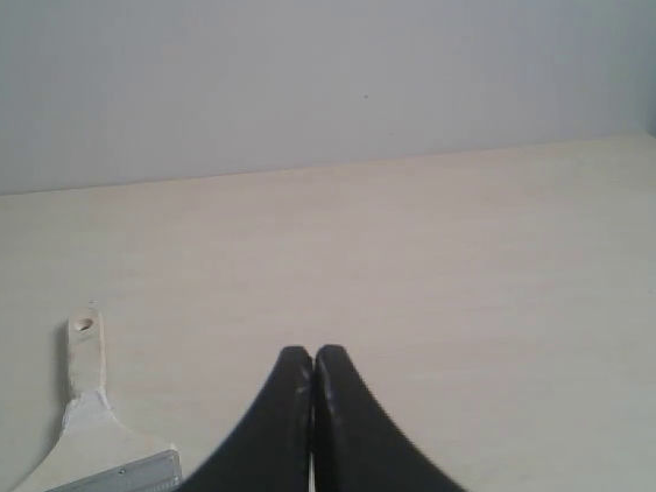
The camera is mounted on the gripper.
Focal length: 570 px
Query: What depth does the camera see the paint brush near column 86, row 443 at?
Result: About 34.5 cm.
Query: Which would the camera see as farther away: the spot at column 206, row 203 or the spot at column 216, row 355?
Result: The spot at column 206, row 203.
Query: What's the distance to the spot at column 322, row 134 from the camera position?
Result: About 67.0 cm.
